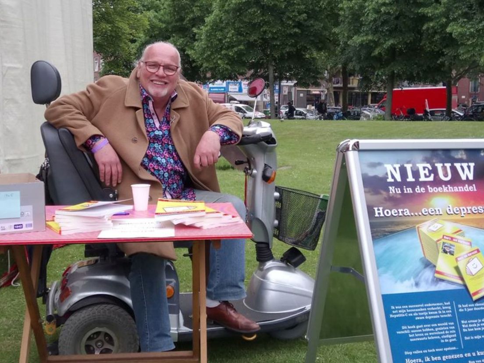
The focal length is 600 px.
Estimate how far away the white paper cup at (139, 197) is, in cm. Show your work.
Opposite edges: (140, 183), (140, 211)
Physical span across the line of sight ≈ 12.1 cm
Span in pixels = 211 - 183 = 28 px
Distance from the camera = focal length * physical span / span in pixels = 600 * 12.1 / 28 = 259.3 cm
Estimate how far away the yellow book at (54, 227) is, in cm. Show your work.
Opposite edges: (45, 221), (60, 230)
Physical span across the line of sight ≈ 6.7 cm
Span in pixels = sqrt((60 - 45)^2 + (230 - 221)^2) = 17 px
Distance from the camera = focal length * physical span / span in pixels = 600 * 6.7 / 17 = 236.5 cm
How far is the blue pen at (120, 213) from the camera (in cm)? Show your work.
Opposite edges: (114, 214), (129, 213)
Physical span across the line of sight ≈ 6.3 cm
Span in pixels = sqrt((129 - 114)^2 + (214 - 213)^2) = 15 px
Distance from the camera = focal length * physical span / span in pixels = 600 * 6.3 / 15 = 252.0 cm
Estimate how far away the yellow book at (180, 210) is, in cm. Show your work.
Opposite edges: (155, 208), (205, 211)
Physical span across the line of sight ≈ 19.6 cm
Span in pixels = sqrt((205 - 155)^2 + (211 - 208)^2) = 50 px
Distance from the camera = focal length * physical span / span in pixels = 600 * 19.6 / 50 = 235.2 cm
